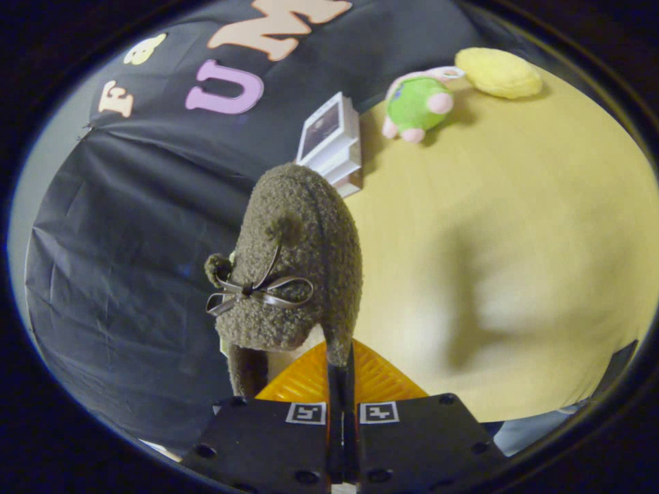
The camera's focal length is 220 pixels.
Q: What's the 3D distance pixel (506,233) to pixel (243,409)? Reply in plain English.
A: The distance is about 0.311 m.
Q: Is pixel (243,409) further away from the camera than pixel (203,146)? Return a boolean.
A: false
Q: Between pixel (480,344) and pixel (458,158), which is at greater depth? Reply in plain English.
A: I think pixel (458,158).
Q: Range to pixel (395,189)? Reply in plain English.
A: Somewhere near 0.395 m.
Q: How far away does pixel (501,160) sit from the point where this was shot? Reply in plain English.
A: The camera is 0.233 m from pixel (501,160).
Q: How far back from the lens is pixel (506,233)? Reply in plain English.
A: I'd say 0.216 m.
